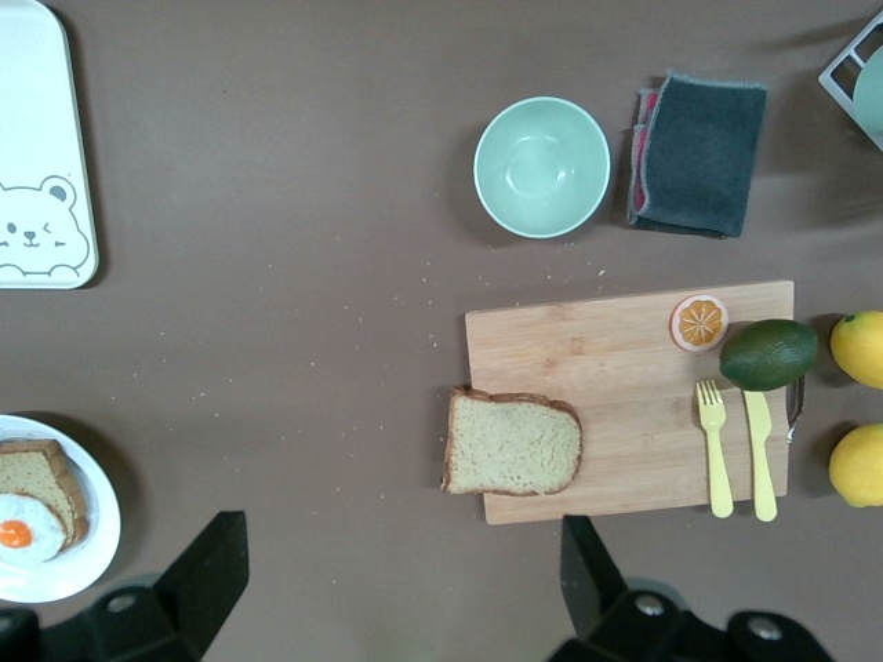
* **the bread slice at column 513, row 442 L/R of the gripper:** right
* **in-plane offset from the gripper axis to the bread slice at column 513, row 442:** 8.7 centimeters to the right, 9.8 centimeters down
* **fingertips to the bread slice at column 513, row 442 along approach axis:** 38.0 centimeters
